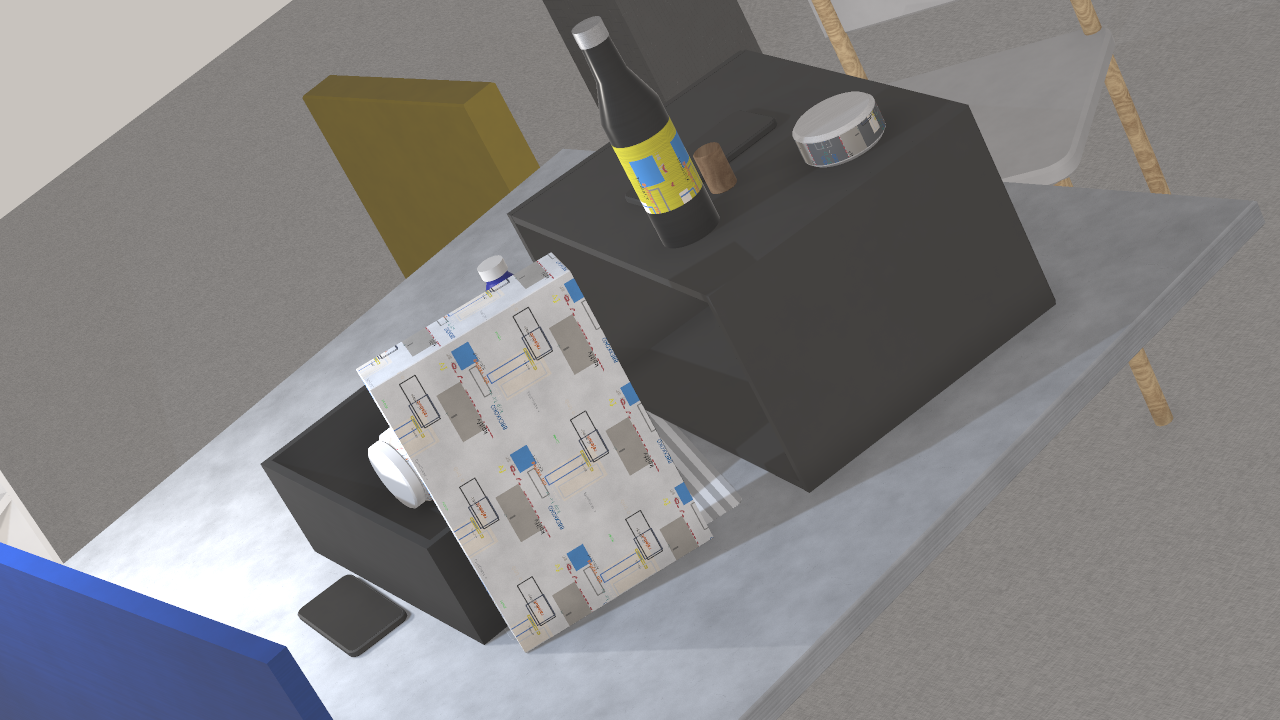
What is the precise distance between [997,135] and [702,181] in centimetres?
136.5

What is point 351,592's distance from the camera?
2.819m

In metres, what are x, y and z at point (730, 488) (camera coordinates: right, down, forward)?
(0.088, 0.124, 2.670)

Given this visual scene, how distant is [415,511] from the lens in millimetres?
2914

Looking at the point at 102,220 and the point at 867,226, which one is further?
the point at 102,220

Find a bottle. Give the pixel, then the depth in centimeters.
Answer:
(646, 143), 255.7 centimeters

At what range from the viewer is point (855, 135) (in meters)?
2.590

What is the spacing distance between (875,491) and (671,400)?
362 mm

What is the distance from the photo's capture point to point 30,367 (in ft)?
20.573

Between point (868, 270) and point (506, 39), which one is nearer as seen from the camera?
point (868, 270)

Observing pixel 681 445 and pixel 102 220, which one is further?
pixel 102 220

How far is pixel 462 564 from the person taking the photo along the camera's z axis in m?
2.602

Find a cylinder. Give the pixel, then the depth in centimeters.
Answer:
(715, 168), 265.7 centimeters

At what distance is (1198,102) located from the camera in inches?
189.88

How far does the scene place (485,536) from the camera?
253.1cm

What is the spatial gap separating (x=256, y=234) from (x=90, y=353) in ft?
1.544

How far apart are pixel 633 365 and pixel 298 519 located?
39.1 centimetres

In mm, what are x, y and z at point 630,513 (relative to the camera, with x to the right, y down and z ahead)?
(-9, 143, 2571)

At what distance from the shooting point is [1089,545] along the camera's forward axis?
3.868 m
